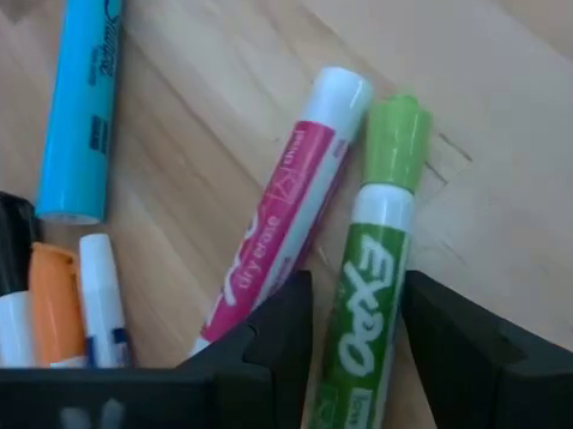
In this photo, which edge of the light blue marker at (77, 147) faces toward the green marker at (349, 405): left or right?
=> right
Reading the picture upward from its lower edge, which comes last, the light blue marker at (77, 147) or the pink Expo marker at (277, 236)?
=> the light blue marker
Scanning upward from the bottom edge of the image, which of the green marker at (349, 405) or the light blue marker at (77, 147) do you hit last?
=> the light blue marker
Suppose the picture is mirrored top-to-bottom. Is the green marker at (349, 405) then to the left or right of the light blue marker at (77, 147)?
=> right
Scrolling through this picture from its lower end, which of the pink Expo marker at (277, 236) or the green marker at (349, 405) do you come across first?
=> the green marker
